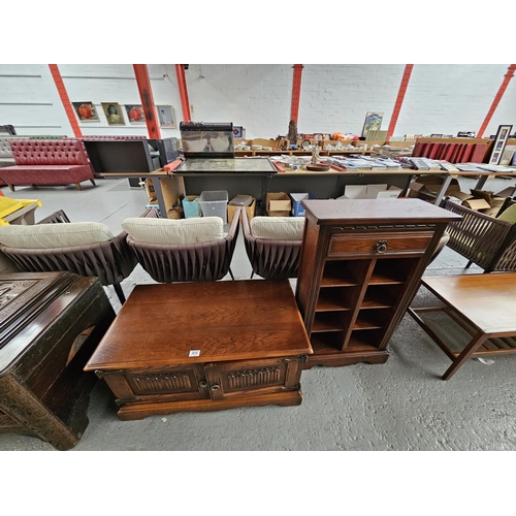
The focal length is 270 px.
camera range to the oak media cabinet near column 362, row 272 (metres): 1.17
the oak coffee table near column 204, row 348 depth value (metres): 1.08
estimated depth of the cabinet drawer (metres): 1.07
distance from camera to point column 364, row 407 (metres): 1.28
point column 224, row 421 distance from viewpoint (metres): 1.23
